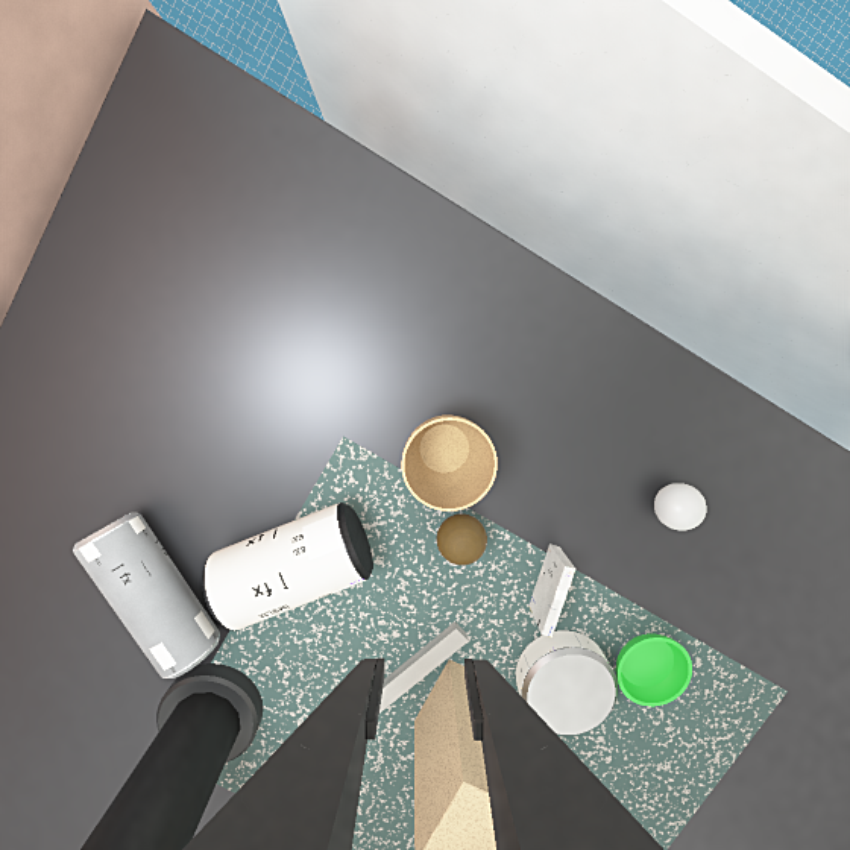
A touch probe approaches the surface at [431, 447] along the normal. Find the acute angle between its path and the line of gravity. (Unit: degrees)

0

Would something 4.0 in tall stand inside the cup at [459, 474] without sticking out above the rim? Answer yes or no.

no

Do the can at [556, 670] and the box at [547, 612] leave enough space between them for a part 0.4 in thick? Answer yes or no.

yes

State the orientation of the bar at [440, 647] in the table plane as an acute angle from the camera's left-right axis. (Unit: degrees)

41

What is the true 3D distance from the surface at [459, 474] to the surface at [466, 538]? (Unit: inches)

2.2

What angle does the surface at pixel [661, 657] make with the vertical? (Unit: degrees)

90

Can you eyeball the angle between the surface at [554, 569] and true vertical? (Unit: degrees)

0

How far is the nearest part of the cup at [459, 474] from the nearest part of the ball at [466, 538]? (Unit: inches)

0.9

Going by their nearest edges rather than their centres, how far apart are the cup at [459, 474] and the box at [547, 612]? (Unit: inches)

3.7

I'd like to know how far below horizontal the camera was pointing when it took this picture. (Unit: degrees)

81

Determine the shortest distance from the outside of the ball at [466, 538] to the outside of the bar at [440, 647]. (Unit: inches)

2.6

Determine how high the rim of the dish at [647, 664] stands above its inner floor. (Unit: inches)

0.6

